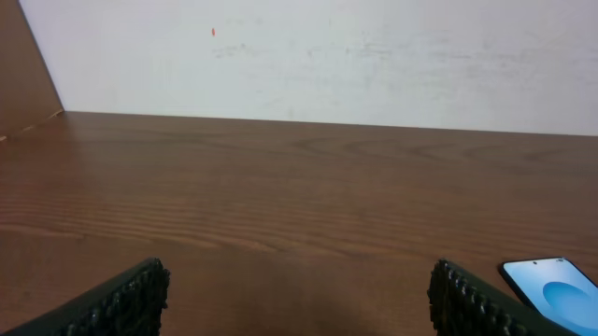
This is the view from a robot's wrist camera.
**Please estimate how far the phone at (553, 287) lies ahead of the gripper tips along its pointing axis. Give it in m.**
around 0.131 meters

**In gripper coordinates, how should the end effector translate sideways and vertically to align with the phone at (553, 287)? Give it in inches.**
right 9.2 inches and down 5.9 inches

